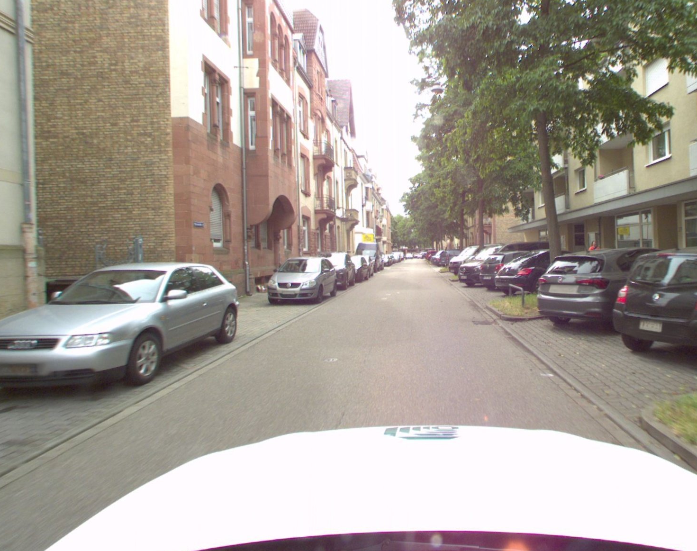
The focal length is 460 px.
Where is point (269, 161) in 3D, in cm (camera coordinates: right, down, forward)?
(-288, -433, 1797)

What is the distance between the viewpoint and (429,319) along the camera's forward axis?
1054 cm

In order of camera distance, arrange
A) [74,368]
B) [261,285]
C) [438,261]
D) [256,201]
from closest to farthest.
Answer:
[74,368]
[256,201]
[261,285]
[438,261]

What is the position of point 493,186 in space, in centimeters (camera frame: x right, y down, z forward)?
(788, -475, 2373)

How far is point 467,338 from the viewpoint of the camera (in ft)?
26.4

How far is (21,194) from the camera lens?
845cm

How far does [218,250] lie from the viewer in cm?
1594

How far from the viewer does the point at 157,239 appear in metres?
14.3

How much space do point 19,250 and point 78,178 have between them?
7.13m

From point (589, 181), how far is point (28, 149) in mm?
24032

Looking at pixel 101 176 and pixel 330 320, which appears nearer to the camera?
pixel 330 320

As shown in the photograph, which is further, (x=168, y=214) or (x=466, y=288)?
(x=466, y=288)

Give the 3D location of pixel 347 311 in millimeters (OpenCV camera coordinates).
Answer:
(48, 938, 12363)

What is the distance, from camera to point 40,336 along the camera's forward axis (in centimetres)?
543

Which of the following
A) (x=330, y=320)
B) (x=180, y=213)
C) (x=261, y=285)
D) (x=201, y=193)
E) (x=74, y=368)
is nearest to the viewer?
(x=74, y=368)

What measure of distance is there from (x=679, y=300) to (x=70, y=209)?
1551 centimetres

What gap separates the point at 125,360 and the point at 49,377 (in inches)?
26.7

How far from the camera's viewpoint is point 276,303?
1502cm

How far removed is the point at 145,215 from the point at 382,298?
7.69 meters

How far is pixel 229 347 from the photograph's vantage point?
7.94m

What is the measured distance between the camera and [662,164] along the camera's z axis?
16.0 meters

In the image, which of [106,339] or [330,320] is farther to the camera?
[330,320]

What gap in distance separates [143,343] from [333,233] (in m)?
31.4
